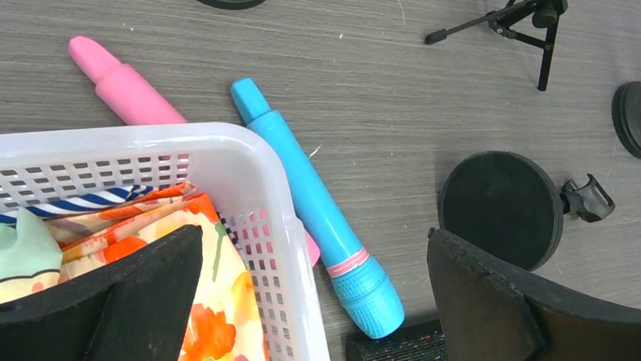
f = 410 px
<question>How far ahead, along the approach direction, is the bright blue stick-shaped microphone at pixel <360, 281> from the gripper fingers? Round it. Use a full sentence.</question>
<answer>The approach depth from the fingertips to the bright blue stick-shaped microphone at pixel <360, 281> is about 6 cm.</answer>
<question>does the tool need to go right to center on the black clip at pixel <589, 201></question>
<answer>Yep.</answer>
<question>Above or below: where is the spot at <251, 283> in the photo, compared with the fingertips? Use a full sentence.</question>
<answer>In the photo, the spot at <251, 283> is below the fingertips.</answer>
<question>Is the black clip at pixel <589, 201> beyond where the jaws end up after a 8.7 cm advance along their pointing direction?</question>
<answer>Yep.</answer>
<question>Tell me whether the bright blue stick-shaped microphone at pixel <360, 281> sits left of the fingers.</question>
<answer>Nope.</answer>
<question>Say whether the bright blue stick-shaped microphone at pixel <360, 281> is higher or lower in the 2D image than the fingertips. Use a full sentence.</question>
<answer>In the 2D image, the bright blue stick-shaped microphone at pixel <360, 281> appears lower than the fingertips.</answer>
